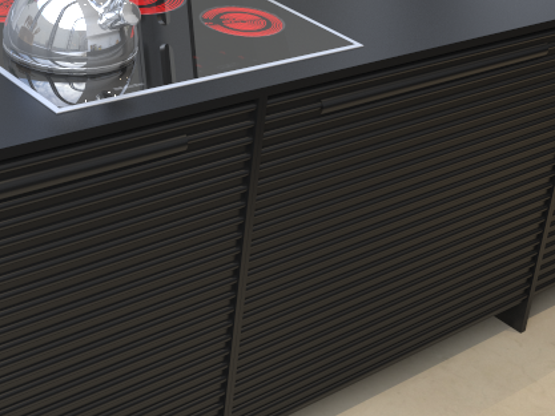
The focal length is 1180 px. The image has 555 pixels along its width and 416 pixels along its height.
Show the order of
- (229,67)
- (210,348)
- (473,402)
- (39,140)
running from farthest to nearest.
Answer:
(473,402)
(210,348)
(229,67)
(39,140)

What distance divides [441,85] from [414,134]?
0.36 feet

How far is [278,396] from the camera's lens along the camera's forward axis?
237 cm

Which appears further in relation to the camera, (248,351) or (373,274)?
(373,274)

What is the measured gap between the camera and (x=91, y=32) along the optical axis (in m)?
1.90

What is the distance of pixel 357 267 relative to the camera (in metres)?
2.36

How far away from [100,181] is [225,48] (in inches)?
15.6

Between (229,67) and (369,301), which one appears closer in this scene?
(229,67)

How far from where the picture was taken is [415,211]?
2.40m

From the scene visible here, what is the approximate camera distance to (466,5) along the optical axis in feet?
7.99

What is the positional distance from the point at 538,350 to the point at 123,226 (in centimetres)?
136

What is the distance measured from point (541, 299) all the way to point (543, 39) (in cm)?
88

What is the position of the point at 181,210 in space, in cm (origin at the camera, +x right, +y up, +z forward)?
(-16, 0, 195)

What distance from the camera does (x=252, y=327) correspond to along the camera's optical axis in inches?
87.0

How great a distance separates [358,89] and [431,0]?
1.40 ft

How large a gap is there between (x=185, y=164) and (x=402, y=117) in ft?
1.69

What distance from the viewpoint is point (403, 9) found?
93.1 inches

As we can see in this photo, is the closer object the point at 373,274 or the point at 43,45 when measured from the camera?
the point at 43,45

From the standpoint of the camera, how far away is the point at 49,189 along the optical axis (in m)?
1.76

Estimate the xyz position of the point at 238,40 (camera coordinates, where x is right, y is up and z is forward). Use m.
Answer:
(-0.07, 0.30, 2.11)

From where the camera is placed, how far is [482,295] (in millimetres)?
2729

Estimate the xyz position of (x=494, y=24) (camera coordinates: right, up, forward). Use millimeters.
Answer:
(439, 371, 2349)

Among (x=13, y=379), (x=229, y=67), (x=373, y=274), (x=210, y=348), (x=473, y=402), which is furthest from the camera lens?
(x=473, y=402)
